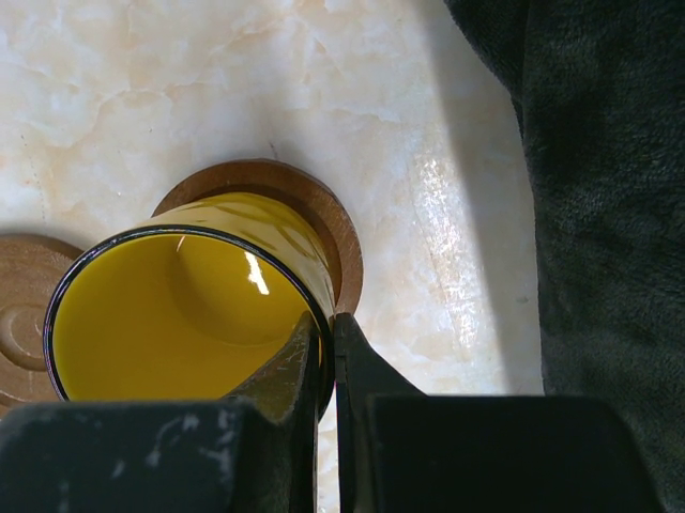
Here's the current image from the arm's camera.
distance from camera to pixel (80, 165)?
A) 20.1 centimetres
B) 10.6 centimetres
A) 20.1 centimetres
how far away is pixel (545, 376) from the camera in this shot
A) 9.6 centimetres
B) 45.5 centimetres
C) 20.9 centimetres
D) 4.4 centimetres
C) 20.9 centimetres
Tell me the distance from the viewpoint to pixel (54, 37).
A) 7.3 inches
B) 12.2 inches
A) 7.3 inches
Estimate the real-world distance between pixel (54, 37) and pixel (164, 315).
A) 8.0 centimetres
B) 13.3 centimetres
B) 13.3 centimetres
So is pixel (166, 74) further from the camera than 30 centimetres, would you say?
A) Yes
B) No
B) No
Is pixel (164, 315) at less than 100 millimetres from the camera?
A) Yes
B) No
B) No
